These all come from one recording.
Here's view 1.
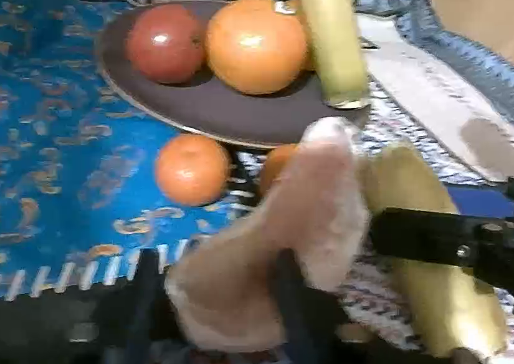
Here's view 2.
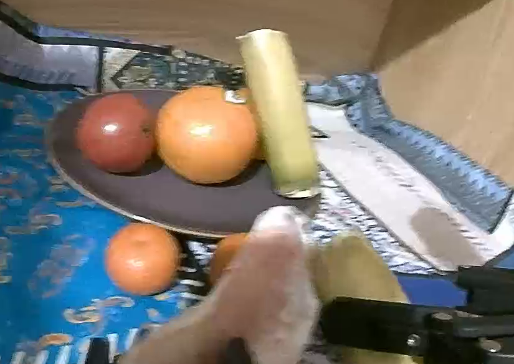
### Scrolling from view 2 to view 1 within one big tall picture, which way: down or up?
down

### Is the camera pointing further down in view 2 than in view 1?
no

